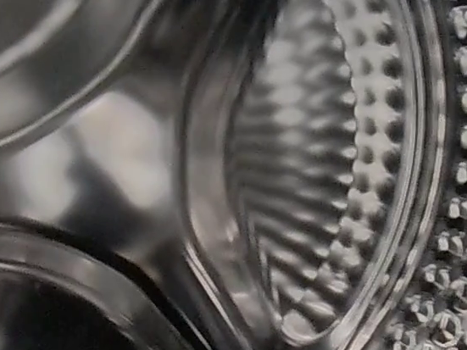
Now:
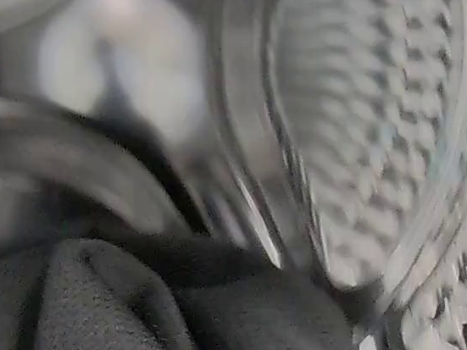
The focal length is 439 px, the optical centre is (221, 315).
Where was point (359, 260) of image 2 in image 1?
[311, 318]
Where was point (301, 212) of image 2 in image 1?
[260, 291]
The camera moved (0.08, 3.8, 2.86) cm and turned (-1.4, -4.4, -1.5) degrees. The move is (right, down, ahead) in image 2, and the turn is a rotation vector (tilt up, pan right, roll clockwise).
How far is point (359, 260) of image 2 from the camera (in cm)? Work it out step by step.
Same point in image 1: (311, 318)
Lens distortion: too large to triangulate
Depth ≈ 29.4 cm
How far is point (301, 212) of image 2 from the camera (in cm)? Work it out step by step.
Same point in image 1: (260, 291)
Lens distortion: small
Corrected for the turn = (260, 291) rotated by (1.4, 4.4, 1.5) degrees = (295, 281)
Parallax in y = 281 − 212 = 69 px
Pixels from centre = 281 − 315 = -34 px
Depth = (focal length × move down − pixels from centre × move ahead) / parallax = (439 × 3.8 − (-34) × 2.86) / 69 = (1668.2 − (-97.24)) / 69 = 1765.44 / 69 = 25.6 cm
